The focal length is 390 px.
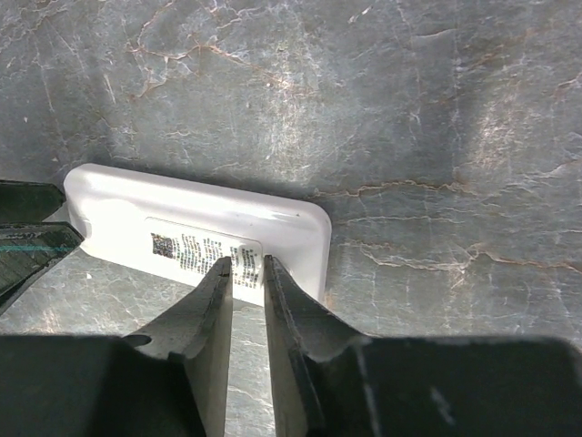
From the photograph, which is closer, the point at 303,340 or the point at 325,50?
the point at 303,340

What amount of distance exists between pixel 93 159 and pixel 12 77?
0.201 ft

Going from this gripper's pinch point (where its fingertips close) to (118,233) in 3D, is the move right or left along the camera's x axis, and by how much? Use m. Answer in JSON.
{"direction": "left", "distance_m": 0.063}

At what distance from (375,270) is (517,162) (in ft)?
0.208

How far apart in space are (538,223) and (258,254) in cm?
9.7

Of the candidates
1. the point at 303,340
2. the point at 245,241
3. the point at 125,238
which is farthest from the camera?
the point at 125,238

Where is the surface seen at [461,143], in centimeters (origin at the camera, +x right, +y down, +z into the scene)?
(5.6, -2.5, 13.6)

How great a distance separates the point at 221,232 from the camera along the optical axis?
0.510 ft

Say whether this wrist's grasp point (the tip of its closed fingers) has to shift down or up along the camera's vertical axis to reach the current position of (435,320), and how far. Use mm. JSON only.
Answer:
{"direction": "down", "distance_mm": 24}

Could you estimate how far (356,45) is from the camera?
5.29 inches

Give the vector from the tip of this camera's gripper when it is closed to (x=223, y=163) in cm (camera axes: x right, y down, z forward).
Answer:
(-1.3, -4.1, 2.0)

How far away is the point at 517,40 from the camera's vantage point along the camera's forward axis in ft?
0.395

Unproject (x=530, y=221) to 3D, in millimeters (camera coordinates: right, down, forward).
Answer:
(79, 1, 139)

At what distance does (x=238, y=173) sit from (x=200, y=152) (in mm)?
20

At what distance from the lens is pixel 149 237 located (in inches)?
6.64

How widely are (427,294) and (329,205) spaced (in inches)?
2.06

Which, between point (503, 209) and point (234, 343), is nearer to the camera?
point (503, 209)

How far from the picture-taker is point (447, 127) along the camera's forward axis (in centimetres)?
13.5

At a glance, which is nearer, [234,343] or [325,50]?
[325,50]

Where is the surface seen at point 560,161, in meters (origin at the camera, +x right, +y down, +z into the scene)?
(0.083, -0.018, 0.129)

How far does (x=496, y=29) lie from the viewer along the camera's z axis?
121mm

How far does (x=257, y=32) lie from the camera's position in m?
0.142

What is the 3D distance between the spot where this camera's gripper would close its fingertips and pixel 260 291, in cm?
2.0

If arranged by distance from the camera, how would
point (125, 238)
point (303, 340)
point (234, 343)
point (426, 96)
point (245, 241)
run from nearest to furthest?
point (303, 340) → point (426, 96) → point (245, 241) → point (125, 238) → point (234, 343)

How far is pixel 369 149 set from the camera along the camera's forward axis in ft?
0.480

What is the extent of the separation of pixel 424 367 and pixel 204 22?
150mm

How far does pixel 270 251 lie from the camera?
0.502ft
